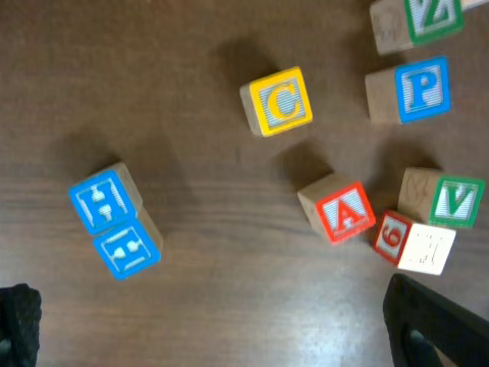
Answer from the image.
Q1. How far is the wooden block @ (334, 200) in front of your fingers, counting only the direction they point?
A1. Approximately 10.0 centimetres

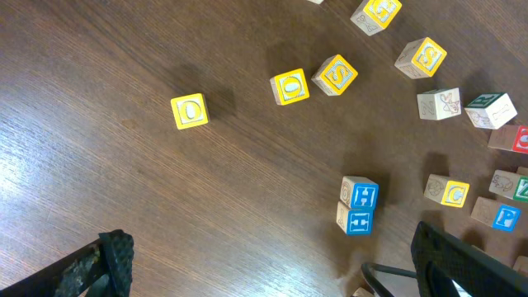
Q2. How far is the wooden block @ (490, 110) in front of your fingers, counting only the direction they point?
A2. Approximately 22.0 centimetres

